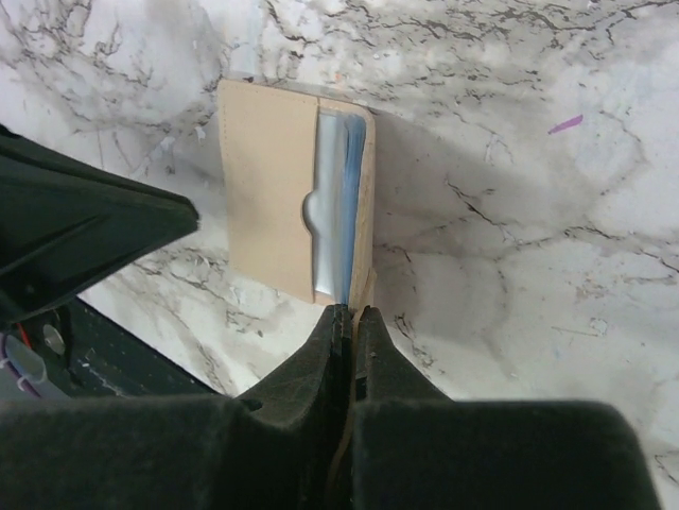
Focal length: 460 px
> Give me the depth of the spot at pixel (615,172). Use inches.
5.9
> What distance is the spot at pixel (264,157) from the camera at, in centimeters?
22.6
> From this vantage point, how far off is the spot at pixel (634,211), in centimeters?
15.0
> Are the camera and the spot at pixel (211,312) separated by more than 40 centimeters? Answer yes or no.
No.
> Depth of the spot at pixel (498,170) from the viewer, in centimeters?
17.2
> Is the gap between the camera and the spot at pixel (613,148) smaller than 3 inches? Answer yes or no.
No.
